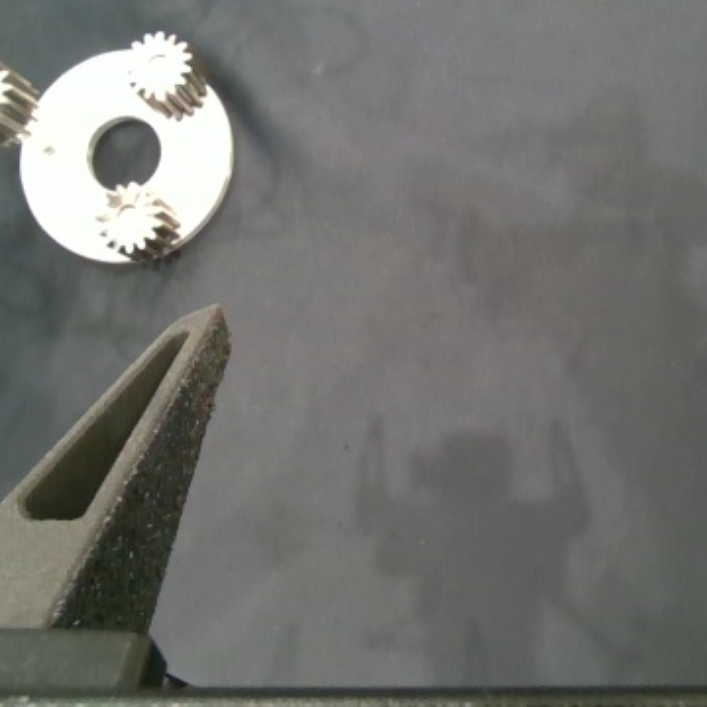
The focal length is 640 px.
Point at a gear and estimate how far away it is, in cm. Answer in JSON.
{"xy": [163, 75], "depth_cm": 37.5}
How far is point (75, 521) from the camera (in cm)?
7.6
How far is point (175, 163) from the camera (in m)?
0.396
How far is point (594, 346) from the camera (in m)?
0.373
